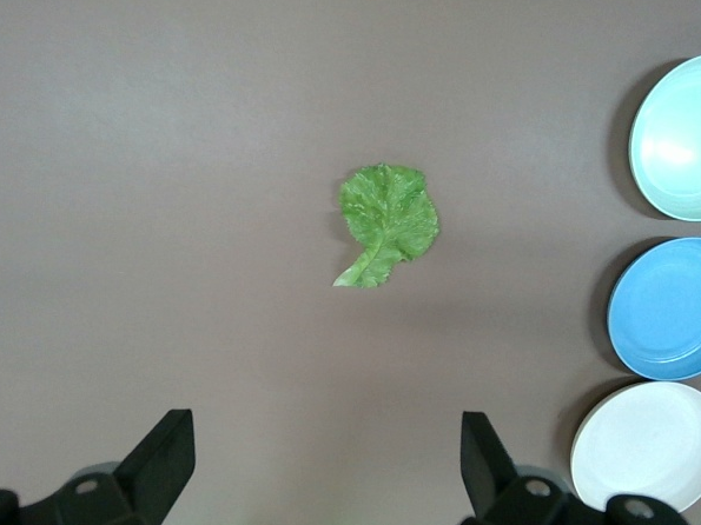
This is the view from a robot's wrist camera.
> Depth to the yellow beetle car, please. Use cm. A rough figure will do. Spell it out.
Yellow beetle car not visible.
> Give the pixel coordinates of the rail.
No rail in this image.
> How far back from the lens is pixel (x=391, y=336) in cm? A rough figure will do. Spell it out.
Sixty centimetres.
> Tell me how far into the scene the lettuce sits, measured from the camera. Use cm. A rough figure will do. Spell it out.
Fifty-five centimetres.
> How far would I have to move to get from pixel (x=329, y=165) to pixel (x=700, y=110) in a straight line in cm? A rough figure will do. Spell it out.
Forty-six centimetres.
